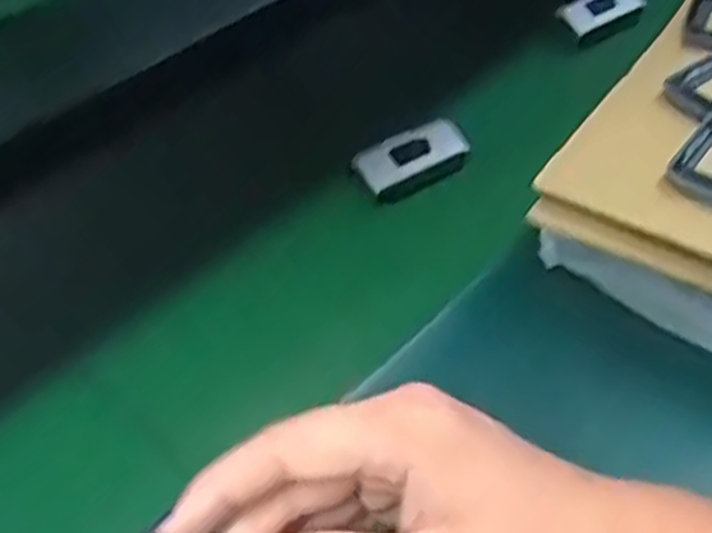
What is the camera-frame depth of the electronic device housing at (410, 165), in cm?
61.3
